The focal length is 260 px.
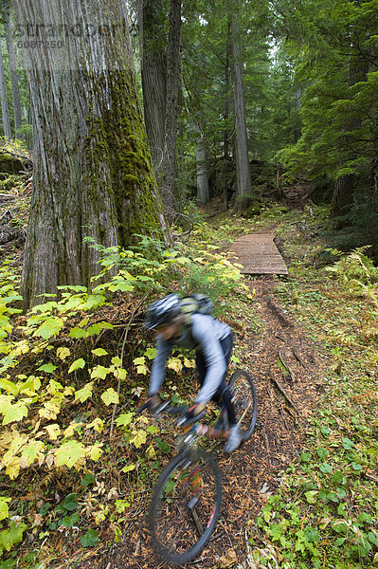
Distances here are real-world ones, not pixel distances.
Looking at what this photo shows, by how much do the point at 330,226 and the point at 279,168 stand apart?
9.41 m

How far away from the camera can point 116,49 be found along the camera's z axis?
4.05 metres

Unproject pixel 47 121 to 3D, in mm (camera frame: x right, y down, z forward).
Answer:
(-2002, -2305, 3756)

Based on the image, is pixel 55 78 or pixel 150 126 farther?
pixel 150 126

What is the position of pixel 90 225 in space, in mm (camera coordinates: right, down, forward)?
(-1390, -836, 3736)

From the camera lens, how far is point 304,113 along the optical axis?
23.0ft

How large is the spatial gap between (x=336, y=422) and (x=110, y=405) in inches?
105

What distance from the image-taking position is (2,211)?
6344mm

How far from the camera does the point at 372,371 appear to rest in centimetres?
374

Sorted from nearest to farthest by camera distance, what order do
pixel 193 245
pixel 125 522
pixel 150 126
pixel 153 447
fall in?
1. pixel 125 522
2. pixel 153 447
3. pixel 193 245
4. pixel 150 126

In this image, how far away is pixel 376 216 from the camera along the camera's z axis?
21.7 ft

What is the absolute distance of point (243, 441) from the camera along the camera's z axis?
2951 mm

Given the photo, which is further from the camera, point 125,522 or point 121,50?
point 121,50

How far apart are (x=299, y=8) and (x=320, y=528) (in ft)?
35.5

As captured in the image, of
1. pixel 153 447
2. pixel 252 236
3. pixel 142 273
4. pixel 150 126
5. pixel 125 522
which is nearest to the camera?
pixel 125 522

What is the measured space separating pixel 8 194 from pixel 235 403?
7411 millimetres

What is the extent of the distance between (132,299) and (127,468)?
6.44 feet

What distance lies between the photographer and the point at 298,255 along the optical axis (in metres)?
8.82

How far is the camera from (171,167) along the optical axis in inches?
304

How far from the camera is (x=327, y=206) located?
12758 mm

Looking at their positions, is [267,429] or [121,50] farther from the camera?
[121,50]

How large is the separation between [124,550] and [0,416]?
178 centimetres

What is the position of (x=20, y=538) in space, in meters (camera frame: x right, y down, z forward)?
(-1.38, 2.07, 2.17)
